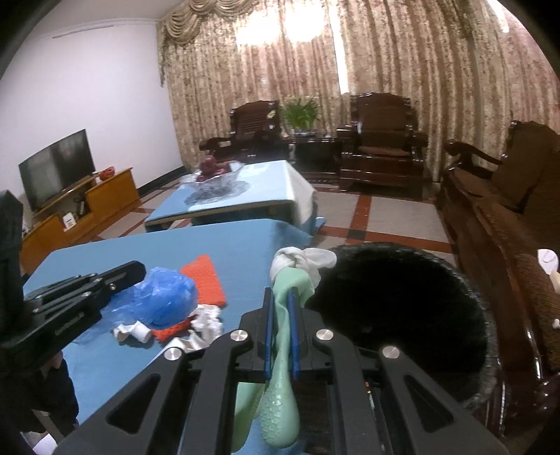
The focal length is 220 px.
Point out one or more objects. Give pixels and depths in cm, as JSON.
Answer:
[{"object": "wooden cabinet", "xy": [105, 200], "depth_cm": 213.6}]

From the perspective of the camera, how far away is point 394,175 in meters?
1.653

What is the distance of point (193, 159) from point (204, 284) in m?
3.893

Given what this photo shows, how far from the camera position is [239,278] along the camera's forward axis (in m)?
0.387

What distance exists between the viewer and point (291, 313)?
10.0 cm

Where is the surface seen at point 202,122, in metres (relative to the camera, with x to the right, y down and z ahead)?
(-1.327, -1.965, 3.106)

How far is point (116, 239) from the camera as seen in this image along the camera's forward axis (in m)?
0.613

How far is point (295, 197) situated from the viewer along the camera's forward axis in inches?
27.92

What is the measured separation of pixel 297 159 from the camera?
2290 millimetres

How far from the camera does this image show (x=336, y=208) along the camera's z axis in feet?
5.545

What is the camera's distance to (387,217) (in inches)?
58.20

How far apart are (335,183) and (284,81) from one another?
156.7 cm

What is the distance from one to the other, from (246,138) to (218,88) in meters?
1.558

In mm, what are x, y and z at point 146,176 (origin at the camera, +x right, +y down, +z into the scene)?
(-2290, -1061, 3074)

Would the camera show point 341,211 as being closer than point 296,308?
No

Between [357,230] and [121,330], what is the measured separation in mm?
1380

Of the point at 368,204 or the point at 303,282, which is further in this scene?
the point at 368,204

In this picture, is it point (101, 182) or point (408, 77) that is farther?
point (101, 182)
